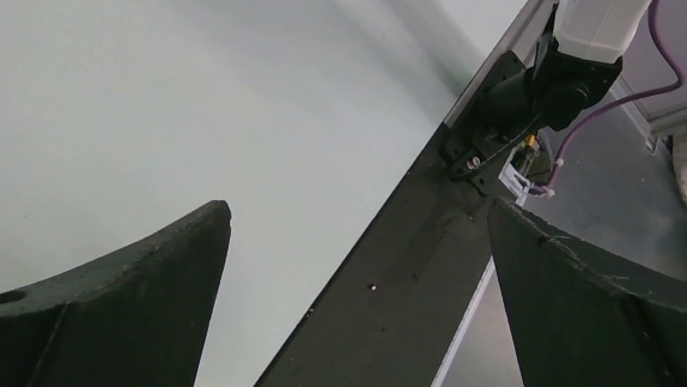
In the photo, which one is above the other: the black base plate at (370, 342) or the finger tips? the finger tips
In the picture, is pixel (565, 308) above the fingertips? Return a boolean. false
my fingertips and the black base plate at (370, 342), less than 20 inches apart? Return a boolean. true
